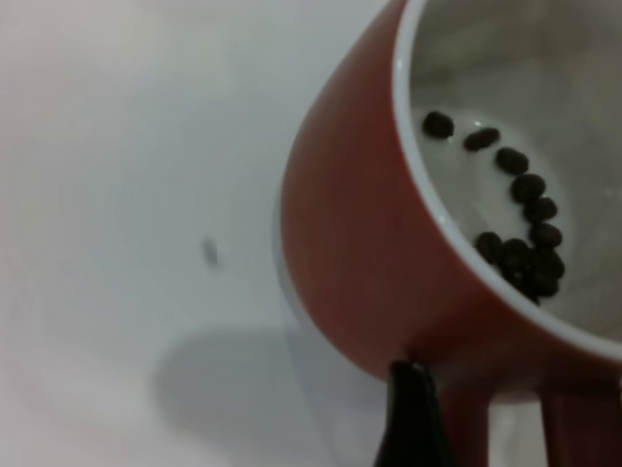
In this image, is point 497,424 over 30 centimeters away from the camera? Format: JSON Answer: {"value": false}
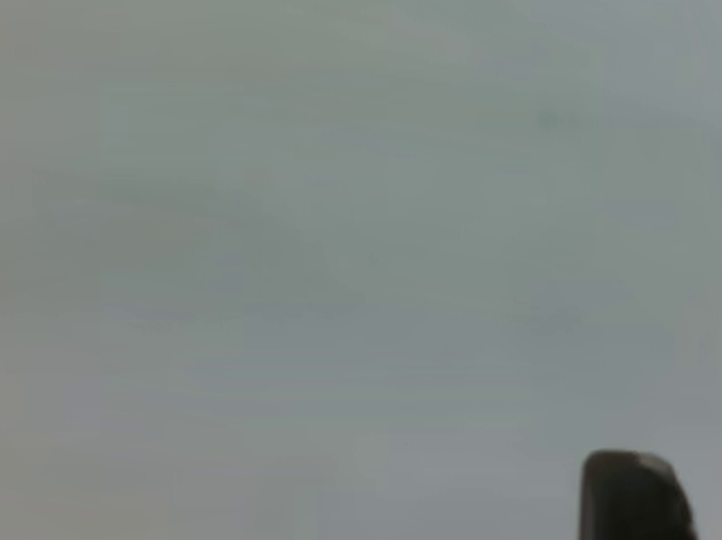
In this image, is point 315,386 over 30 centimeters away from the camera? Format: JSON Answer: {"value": true}
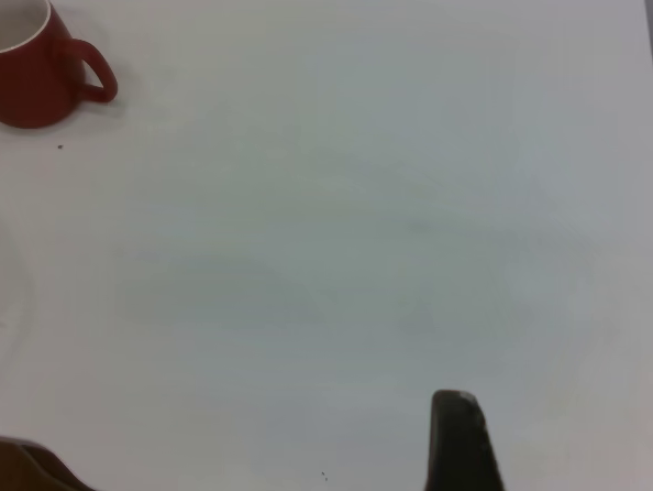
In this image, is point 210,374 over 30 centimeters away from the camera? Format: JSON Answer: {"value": true}
